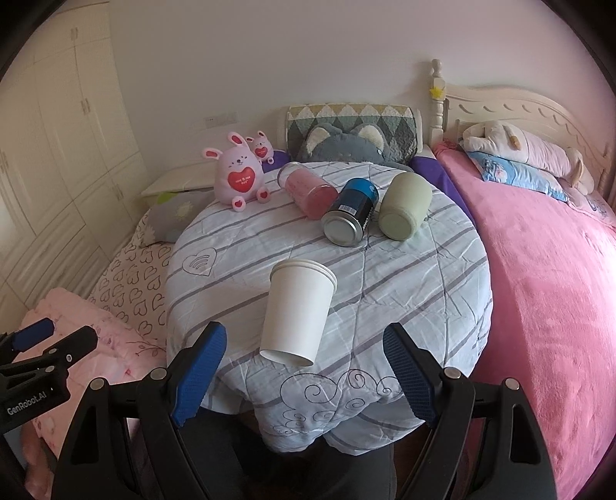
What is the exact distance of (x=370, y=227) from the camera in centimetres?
37.7

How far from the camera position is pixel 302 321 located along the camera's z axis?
21.0 cm

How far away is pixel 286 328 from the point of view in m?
0.21

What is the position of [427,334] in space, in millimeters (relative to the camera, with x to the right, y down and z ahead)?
(135, 78, 227)

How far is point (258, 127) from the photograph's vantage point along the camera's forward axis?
1.33 meters

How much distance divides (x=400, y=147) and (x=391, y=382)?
3.631 ft

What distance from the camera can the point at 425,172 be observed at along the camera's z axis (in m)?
0.83

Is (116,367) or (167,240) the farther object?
(167,240)

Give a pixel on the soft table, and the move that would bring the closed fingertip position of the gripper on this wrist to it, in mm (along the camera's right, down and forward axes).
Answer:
(424, 277), offset (157, -18, 155)

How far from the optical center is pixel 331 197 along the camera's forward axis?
0.39 meters

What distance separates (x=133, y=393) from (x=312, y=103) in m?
1.46

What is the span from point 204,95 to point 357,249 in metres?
1.59

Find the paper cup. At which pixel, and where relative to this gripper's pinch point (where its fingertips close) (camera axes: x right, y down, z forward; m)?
[297,312], offset (-0.007, 0.008, 0.084)

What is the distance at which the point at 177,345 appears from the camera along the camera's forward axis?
0.30 metres

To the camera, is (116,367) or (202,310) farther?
(116,367)

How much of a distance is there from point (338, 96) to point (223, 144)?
848 mm

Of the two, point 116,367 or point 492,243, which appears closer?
point 116,367

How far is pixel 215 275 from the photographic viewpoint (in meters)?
0.34

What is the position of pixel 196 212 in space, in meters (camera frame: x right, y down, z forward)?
(-0.552, -0.266, 1.116)
